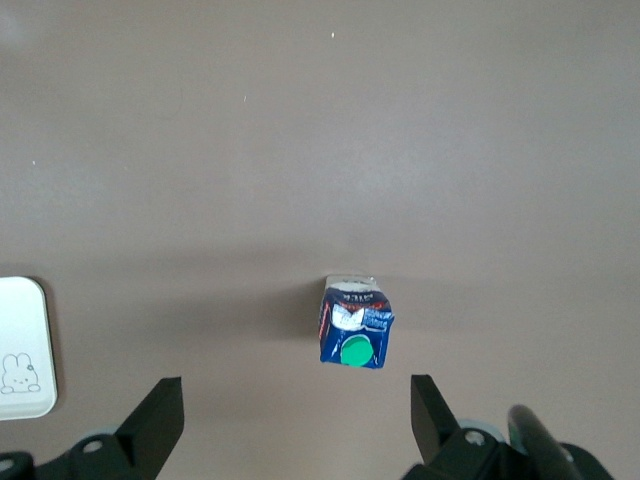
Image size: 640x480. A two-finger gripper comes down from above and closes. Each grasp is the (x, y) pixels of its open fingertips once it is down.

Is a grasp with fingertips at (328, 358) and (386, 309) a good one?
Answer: No

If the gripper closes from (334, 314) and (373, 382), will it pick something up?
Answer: No

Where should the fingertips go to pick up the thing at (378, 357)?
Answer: [[316, 324], [396, 337]]

